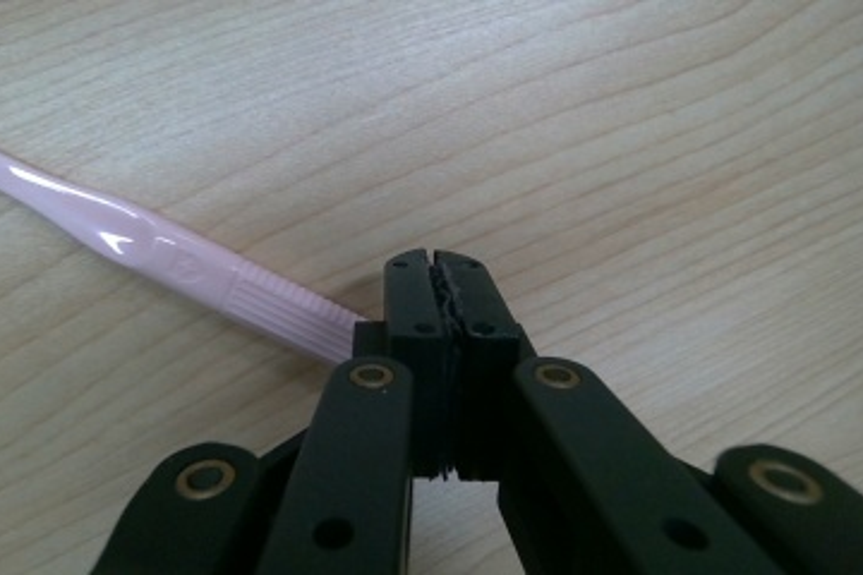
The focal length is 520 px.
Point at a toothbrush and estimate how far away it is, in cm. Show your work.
Position in the image: (171, 257)
Endpoints: (96, 249), (120, 200)
Size in the image = √((120 - 96)² + (249 - 200)²) = 55 px
Actual size ≈ 1.1 cm
Distance from the camera = focal length × actual size / size in the image = 520 × 1.1 / 55 = 10.4 cm
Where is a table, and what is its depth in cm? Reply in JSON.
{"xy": [650, 144], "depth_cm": 12.5}
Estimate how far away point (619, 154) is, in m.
0.124
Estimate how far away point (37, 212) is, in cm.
10.3
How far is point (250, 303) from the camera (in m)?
0.112
